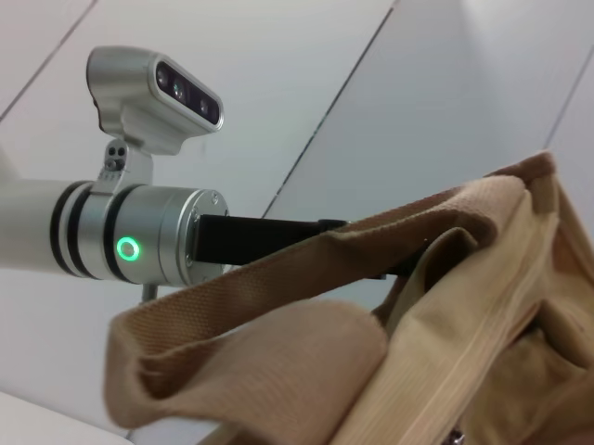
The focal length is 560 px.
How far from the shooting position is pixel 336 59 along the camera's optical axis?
988 mm

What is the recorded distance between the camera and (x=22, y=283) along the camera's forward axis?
29.76 inches

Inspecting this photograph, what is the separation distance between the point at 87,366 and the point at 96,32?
18.63 inches

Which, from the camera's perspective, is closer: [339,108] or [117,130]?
[117,130]

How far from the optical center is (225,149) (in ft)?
2.942

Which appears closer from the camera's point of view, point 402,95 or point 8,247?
point 8,247

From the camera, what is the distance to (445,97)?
852mm

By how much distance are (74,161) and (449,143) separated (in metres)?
0.519

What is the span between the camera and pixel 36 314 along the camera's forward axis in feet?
2.545

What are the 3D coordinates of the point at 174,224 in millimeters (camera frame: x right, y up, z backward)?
(-56, 0, -241)

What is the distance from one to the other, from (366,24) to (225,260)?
0.870m

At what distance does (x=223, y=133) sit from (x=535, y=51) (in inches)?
18.55

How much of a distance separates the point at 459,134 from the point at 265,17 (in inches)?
14.05

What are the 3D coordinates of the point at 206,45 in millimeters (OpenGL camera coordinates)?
(-144, 266, -842)

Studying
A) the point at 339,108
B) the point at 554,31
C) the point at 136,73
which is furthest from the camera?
the point at 339,108

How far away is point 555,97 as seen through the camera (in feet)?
2.408

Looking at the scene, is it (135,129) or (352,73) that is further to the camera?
(352,73)

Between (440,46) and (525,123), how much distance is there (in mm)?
241

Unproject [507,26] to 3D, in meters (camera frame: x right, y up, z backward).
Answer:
(0.305, 0.296, -0.849)

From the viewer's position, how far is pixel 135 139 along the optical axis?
0.274 meters

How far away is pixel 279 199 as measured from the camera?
96.4 centimetres

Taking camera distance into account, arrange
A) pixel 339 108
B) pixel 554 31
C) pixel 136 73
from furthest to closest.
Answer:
1. pixel 339 108
2. pixel 554 31
3. pixel 136 73

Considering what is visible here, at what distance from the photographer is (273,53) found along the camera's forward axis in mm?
913
